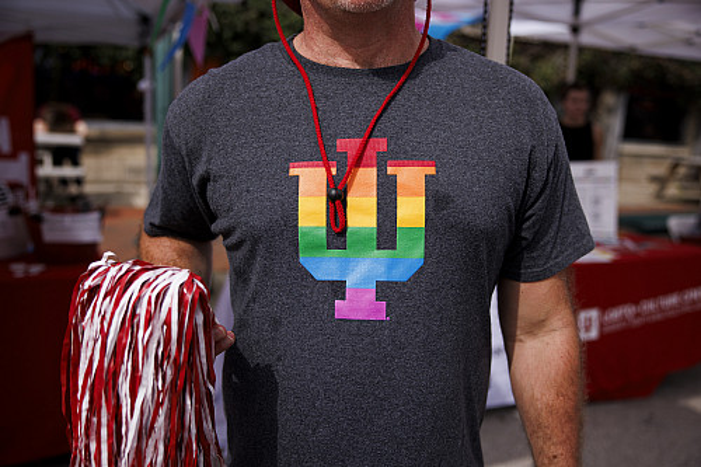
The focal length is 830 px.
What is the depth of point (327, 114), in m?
1.08
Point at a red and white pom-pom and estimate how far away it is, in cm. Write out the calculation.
Location: (140, 368)
Edges: (132, 261), (146, 463)
Apparent size = √((146 - 132)² + (463 - 261)²) = 202 px
Actual size ≈ 23.9 cm
Depth = focal length · actual size / apparent size = 830 · 23.9 / 202 = 98.2 cm
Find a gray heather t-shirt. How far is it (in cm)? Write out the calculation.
Location: (393, 262)
Edges: (338, 464), (389, 69)
Apparent size = √((389 - 338)² + (464 - 69)²) = 398 px
Actual size ≈ 51.1 cm
Depth = focal length · actual size / apparent size = 830 · 51.1 / 398 = 106.6 cm
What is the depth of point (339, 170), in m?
1.06
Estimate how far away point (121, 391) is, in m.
0.98
